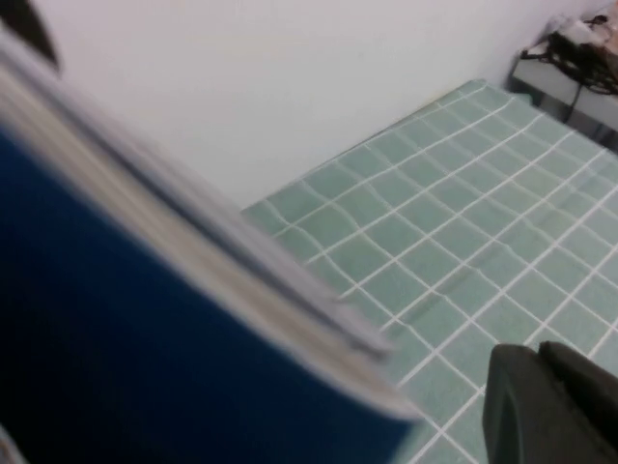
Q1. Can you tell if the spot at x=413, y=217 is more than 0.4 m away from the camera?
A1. Yes

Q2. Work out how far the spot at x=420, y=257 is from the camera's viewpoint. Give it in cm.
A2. 57.6 cm

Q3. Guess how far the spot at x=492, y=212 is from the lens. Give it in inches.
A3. 25.8 in

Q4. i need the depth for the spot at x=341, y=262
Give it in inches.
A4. 21.6 in

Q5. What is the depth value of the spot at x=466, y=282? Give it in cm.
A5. 56.2 cm

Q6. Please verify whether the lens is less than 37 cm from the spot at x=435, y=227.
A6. No

